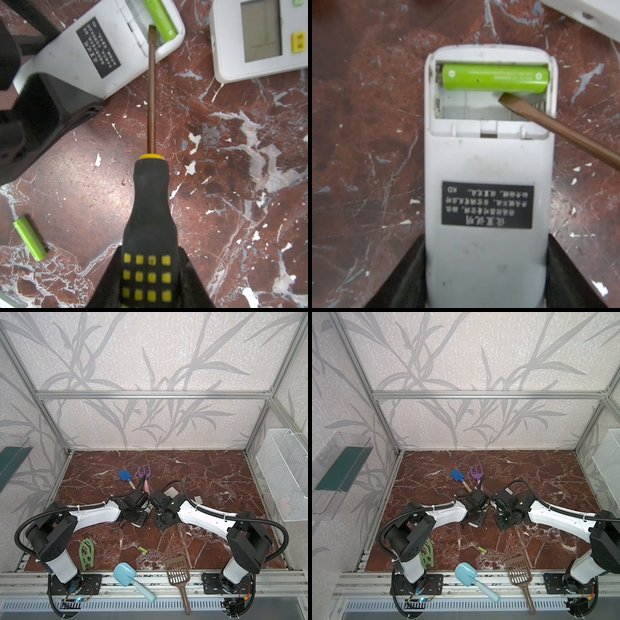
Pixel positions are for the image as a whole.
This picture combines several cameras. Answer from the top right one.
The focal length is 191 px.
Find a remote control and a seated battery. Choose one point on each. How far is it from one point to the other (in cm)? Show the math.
Remote control: pixel (488, 157), depth ≈ 7.5 cm
Seated battery: pixel (494, 79), depth ≈ 7.4 cm
Difference across the image ≈ 2.8 cm
Depth difference = 7.5 - 7.4 = 0.1 cm
Distance = √(difference across the image² + depth difference²) = √(2.8² + 0.1²) = 2.8 cm
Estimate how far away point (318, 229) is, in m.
0.096
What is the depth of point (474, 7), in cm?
8.7
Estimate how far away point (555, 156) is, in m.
0.095
